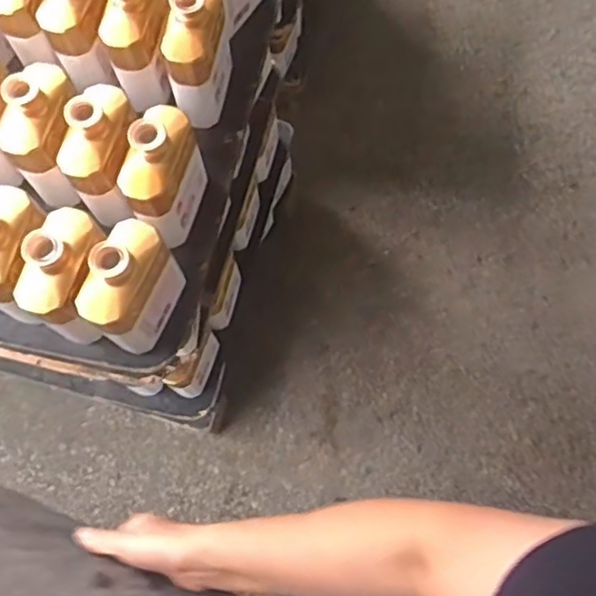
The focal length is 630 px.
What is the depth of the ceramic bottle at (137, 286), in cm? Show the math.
Endpoints: (157, 230), (104, 336)
True span ≈ 13.0 cm
Span in the image = √((157 − 104)² + (336 − 230)²) = 119 px
Depth = focal length × true span / span in the image = 630 × 13.0 / 119 = 68.8 cm
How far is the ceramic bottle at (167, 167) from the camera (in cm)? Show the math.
Endpoints: (179, 109), (153, 225)
True span ≈ 13.8 cm
Span in the image = √((179 − 153)² + (225 − 109)²) = 119 px
Depth = focal length × true span / span in the image = 630 × 13.8 / 119 = 73.1 cm
